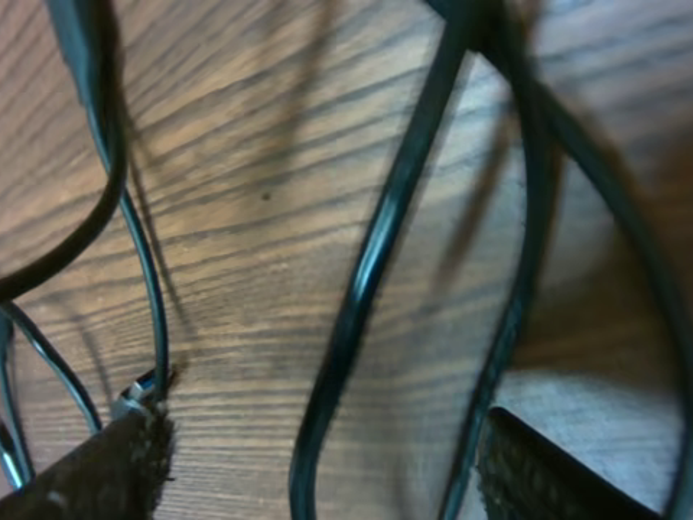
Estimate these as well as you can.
> What's the as-the-crow-flies distance from the surface at (275, 279) to the surface at (614, 380), in centimetres?
8.7
> What's the as-the-crow-flies distance from the surface at (204, 61) to the surface at (28, 337), in centimetres?
15.4
> What's the as-the-crow-flies distance from the surface at (153, 353) to the surface at (260, 101), in centimetres?
10.0
